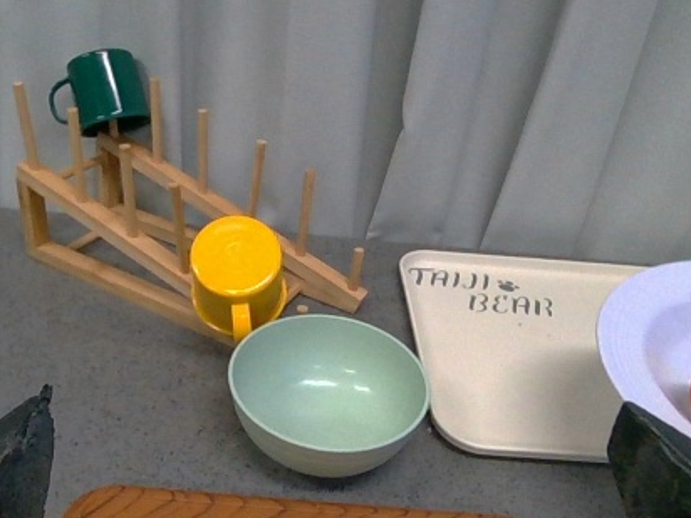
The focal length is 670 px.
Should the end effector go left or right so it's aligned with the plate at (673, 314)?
right
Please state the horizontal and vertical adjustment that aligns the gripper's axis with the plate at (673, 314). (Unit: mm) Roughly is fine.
Move the gripper 269 mm right and 167 mm down.
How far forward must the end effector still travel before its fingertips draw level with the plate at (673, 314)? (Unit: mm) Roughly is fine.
307 mm from the fingertips.
